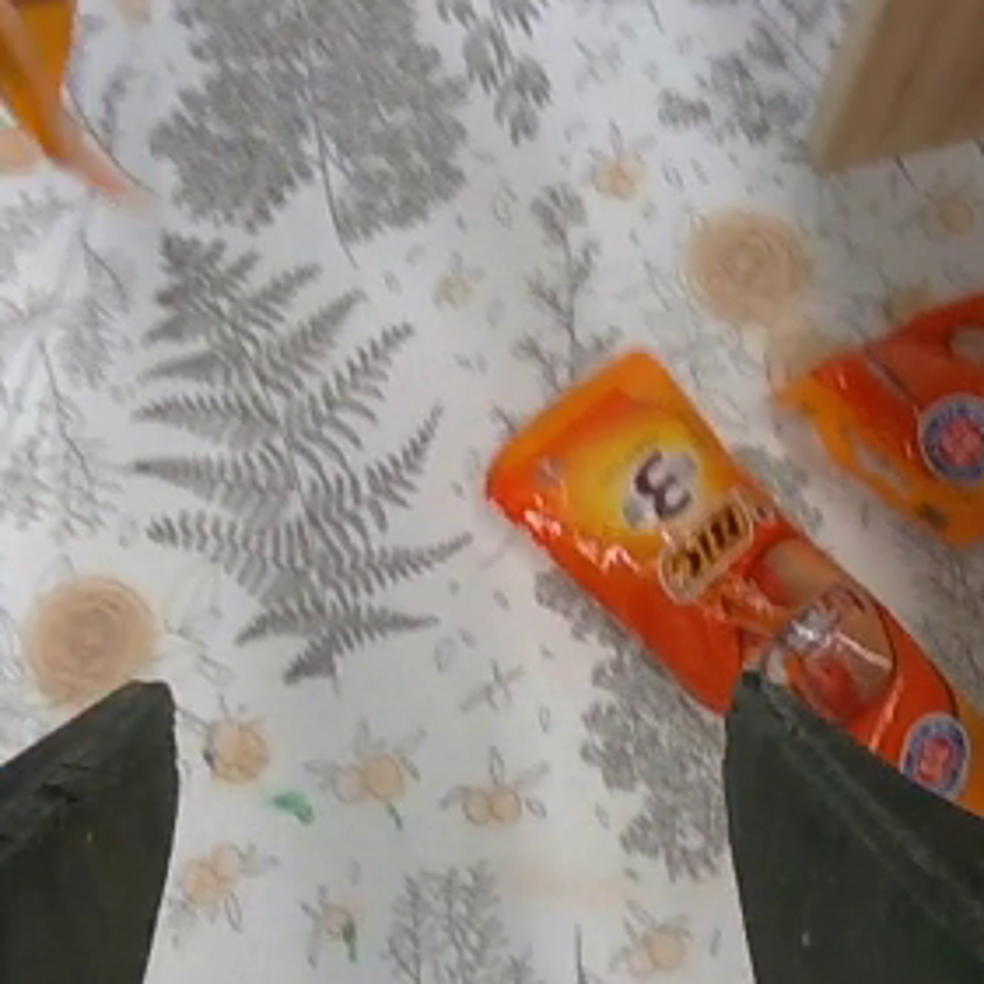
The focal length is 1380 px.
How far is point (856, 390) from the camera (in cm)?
41.4
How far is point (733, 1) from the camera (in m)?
0.469
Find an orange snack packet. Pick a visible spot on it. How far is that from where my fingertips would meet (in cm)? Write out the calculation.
Where the fingertips would meet: pixel (450, 714), depth ≈ 14.9 cm
Orange snack packet: pixel (621, 477), depth ≈ 39.7 cm
Ahead = object depth - fingertip depth = 39.7 - 14.9 = 24.8 cm
Right of the fingertips ≈ 4.7 cm
Down from the fingertips ≈ -3.6 cm
Distance = √(ahead² + right² + down²) = √(24.8² + 4.7² + (-3.6)²) = 25.5 cm
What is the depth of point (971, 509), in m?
0.394
